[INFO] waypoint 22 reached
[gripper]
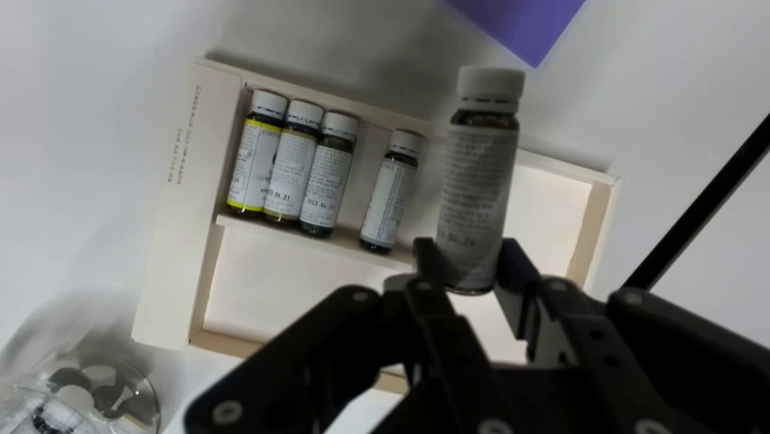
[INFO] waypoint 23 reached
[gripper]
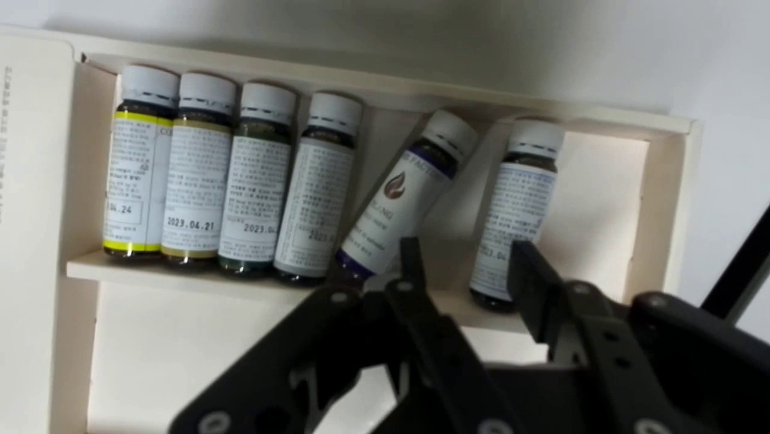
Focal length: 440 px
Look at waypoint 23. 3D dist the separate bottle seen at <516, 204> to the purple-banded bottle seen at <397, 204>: 4.8 centimeters
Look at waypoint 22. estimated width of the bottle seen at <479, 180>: 2.5 centimeters
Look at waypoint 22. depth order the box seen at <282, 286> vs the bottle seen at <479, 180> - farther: the box
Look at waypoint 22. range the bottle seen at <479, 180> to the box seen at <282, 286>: 19.3 centimeters
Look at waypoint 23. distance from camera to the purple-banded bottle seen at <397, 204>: 17.8 centimeters
